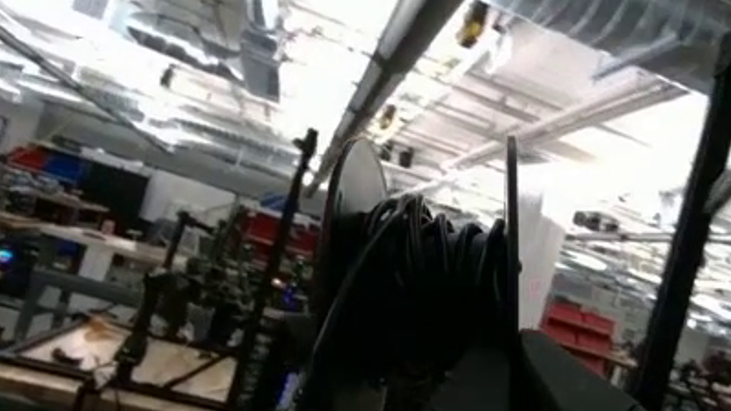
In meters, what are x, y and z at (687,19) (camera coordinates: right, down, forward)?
(1.389, -0.807, 2.453)

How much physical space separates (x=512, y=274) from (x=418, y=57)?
275.8 centimetres

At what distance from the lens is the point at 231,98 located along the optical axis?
5879 millimetres

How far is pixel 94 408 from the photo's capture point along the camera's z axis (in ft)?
6.36

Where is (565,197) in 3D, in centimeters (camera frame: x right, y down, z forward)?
(178.8, -7.8, 515.1)

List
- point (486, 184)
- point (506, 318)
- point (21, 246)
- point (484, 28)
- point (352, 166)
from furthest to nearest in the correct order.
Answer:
point (486, 184), point (21, 246), point (484, 28), point (352, 166), point (506, 318)

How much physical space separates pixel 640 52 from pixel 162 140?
179.94 inches

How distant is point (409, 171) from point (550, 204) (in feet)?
4.47

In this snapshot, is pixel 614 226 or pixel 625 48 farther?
pixel 614 226

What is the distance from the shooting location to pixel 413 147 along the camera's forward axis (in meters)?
5.66

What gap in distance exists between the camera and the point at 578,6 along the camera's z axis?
248.4 cm

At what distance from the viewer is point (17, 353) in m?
2.11

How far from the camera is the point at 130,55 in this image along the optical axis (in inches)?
229.41

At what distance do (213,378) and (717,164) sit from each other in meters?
2.10

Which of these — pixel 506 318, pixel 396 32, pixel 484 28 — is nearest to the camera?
pixel 506 318

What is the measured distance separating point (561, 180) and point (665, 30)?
2.79 metres

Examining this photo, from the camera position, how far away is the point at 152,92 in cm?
589.9

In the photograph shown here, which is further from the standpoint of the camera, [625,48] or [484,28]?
[484,28]

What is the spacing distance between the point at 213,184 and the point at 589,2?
4.22 meters

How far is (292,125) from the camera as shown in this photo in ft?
19.29

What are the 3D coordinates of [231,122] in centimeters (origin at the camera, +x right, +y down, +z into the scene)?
(-123.2, -77.3, 591.5)

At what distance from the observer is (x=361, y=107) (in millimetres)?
3827

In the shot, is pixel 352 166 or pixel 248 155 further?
pixel 248 155
